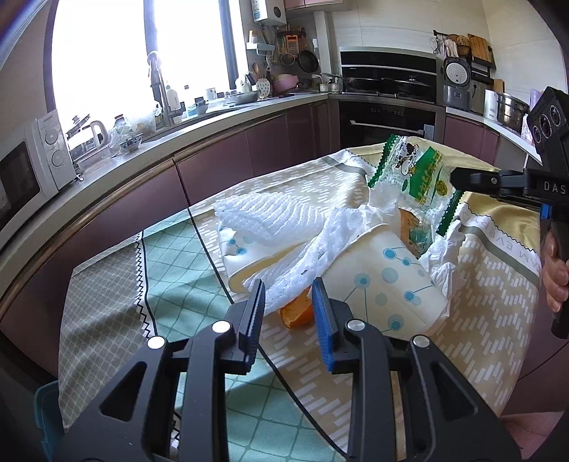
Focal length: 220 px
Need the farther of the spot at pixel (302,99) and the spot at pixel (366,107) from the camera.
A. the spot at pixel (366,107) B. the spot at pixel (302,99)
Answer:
A
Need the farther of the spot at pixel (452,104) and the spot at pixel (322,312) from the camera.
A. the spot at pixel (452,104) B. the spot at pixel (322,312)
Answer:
A
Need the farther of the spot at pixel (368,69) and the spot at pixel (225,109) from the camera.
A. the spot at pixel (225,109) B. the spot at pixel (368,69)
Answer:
B
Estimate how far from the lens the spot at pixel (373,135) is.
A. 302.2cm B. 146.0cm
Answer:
B
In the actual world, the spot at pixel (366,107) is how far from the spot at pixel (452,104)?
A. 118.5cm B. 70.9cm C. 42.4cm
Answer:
B
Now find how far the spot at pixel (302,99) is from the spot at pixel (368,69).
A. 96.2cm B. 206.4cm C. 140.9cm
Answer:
A
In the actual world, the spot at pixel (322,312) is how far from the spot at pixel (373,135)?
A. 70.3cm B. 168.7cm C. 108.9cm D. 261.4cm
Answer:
B
